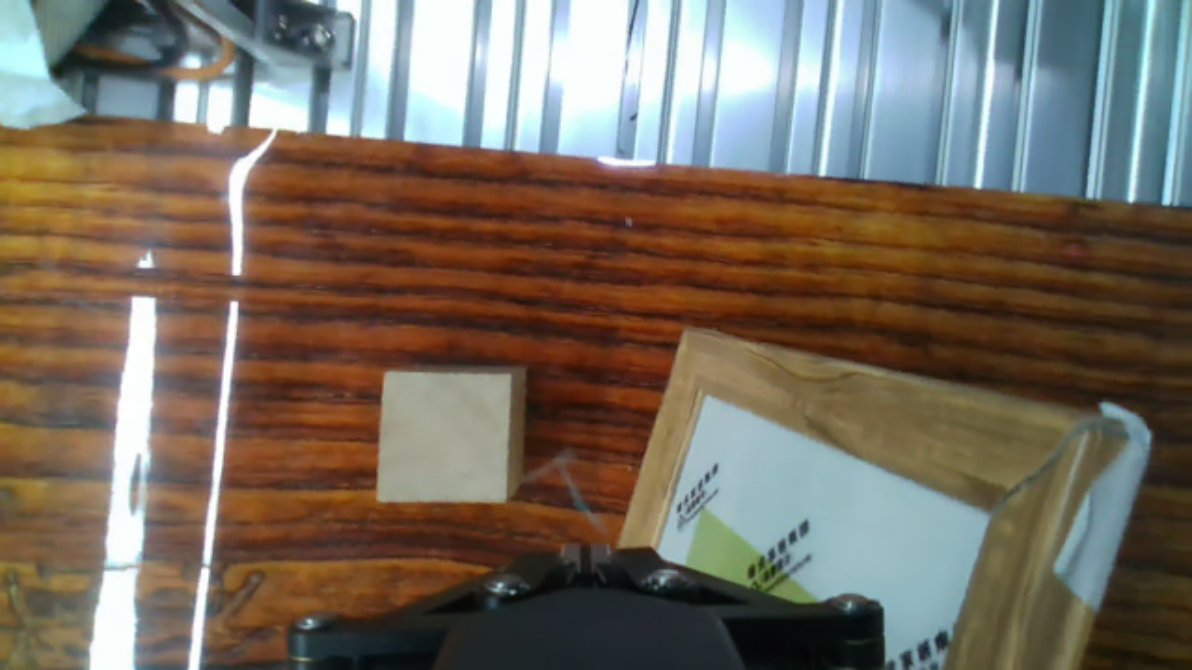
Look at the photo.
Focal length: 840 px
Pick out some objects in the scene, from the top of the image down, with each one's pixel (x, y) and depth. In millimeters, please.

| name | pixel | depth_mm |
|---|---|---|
| wooden block | [447, 434] | 372 |
| wooden picture frame | [1029, 464] | 198 |

